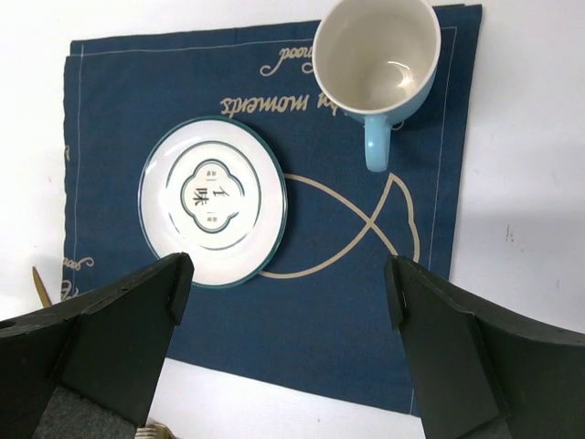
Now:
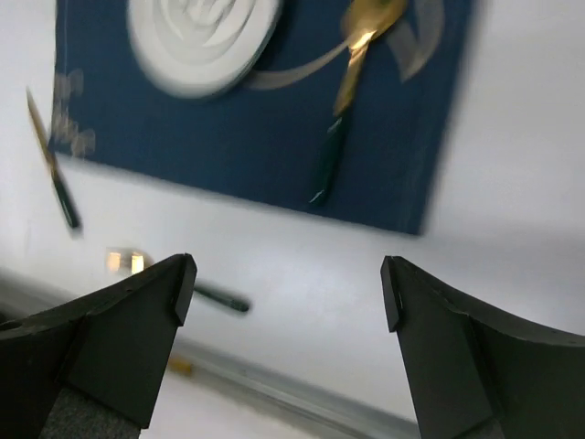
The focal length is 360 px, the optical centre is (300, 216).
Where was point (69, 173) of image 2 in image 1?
hidden
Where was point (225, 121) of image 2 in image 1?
[237, 312]
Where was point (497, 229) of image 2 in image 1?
hidden
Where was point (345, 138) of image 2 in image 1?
[350, 334]
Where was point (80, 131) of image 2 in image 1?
hidden
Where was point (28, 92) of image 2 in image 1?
[34, 269]
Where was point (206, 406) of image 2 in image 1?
out of view
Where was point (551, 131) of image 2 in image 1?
hidden
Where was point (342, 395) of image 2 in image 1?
out of view
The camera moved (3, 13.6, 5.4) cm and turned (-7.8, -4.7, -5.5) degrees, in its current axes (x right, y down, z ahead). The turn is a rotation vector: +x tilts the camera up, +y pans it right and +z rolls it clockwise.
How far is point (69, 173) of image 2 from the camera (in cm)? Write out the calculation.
In image 1: hidden, so can't triangulate
Depth by eye ≈ 45.7 cm
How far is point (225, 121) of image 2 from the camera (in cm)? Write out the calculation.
In image 1: (237, 312)
Lens distortion: small
Corrected for the turn = (237, 312) rotated by (7.8, 4.7, 5.5) degrees = (262, 256)
Parallax in y = 256 - 121 = 135 px
Pixels from centre = 256 - 216 = 40 px
Depth = (focal length · move down - pixels from centre · move ahead) / parallax = (360 · 13.6 - 40 · 5.4) / 135 = (4896 - 216) / 135 = 4680 / 135 = 34.7 cm
